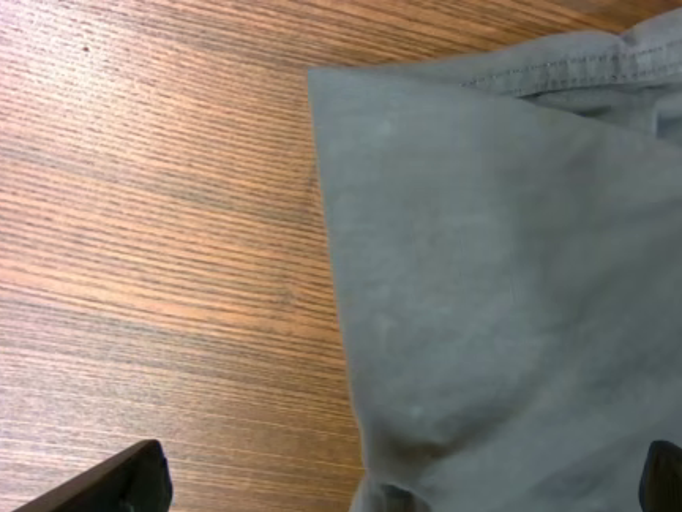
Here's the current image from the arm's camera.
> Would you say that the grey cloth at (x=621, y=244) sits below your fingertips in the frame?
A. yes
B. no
B
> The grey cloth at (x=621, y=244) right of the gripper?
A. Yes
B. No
A
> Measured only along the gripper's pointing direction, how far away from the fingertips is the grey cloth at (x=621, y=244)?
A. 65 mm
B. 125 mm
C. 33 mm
B
